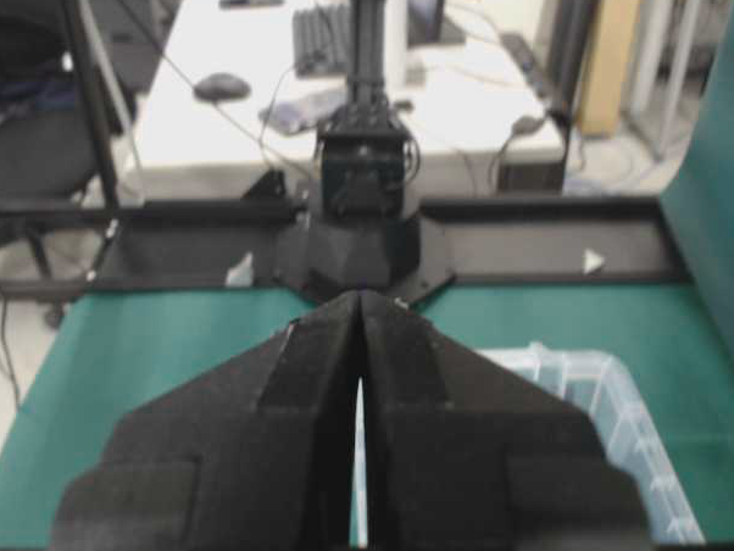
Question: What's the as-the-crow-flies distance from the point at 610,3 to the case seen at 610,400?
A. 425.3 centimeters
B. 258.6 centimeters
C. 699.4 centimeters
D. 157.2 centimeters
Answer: B. 258.6 centimeters

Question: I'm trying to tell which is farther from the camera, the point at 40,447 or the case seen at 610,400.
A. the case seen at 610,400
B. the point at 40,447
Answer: B. the point at 40,447

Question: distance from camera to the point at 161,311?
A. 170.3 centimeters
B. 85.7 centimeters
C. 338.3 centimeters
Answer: B. 85.7 centimeters

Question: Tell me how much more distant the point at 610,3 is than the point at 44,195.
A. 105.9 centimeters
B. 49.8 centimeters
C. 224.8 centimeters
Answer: A. 105.9 centimeters

